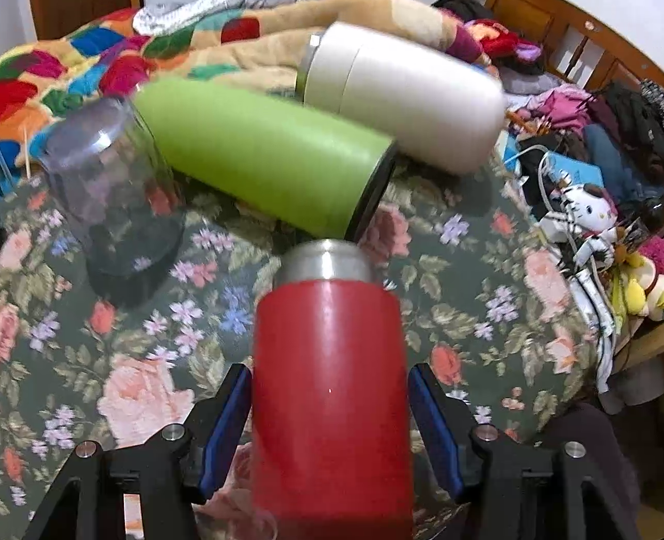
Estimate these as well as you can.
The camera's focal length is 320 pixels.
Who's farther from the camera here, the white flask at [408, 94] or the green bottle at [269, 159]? The white flask
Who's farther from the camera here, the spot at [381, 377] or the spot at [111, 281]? The spot at [111, 281]
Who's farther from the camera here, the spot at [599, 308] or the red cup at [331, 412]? The spot at [599, 308]
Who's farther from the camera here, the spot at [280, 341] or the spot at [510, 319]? The spot at [510, 319]
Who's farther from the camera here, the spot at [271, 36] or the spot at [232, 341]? The spot at [271, 36]
